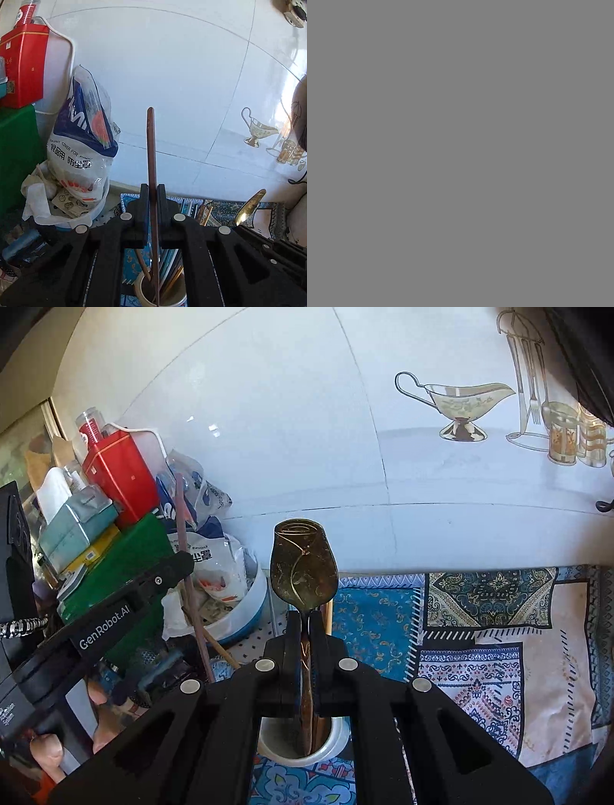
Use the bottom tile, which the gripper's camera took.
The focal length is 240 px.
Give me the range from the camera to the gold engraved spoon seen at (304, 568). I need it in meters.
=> 0.118 meters
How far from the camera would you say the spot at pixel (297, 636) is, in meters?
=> 0.098 meters
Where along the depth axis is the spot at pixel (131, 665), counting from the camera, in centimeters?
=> 33.0 centimeters
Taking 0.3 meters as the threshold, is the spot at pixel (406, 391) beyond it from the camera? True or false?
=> false
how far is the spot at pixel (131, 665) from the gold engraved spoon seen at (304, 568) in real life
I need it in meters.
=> 0.430 meters
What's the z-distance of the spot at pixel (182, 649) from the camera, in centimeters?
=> 34.8 centimeters
